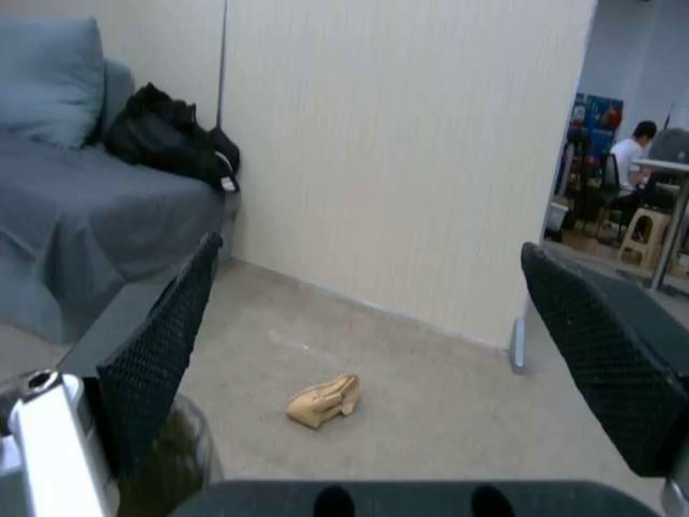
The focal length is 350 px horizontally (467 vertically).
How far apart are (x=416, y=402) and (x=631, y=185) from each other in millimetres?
4755

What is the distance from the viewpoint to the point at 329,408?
2.771ft

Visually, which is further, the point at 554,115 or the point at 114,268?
the point at 554,115

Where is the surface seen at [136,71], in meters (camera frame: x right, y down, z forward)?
(-0.927, -0.622, 1.539)

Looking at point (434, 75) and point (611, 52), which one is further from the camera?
point (611, 52)

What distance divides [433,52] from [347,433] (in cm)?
102.0

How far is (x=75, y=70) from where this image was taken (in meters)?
1.33

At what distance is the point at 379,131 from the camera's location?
1.36 meters

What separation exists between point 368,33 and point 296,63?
29.2 cm

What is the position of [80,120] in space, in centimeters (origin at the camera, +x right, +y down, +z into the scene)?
(-102.6, -40.3, 134.4)

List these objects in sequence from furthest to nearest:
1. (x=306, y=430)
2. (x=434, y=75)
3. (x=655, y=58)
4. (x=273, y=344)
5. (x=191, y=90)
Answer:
(x=655, y=58) → (x=191, y=90) → (x=434, y=75) → (x=273, y=344) → (x=306, y=430)

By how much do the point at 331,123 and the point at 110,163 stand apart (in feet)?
2.58

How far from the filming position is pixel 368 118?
136.0 centimetres

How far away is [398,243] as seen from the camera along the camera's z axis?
1411 millimetres

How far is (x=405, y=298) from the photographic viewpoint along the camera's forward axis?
4.724 feet

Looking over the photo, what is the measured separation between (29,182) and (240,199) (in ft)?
2.49

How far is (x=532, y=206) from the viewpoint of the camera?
1281 millimetres

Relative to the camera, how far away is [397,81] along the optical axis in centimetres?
131.5

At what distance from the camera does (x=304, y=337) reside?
116.8 cm

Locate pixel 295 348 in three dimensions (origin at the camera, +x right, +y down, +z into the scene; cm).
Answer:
(-16.1, 20.6, 109.7)

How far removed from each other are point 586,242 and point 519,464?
13.919 ft

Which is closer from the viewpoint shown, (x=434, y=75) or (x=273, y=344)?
(x=273, y=344)

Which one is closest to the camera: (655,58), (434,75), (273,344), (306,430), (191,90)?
(306,430)
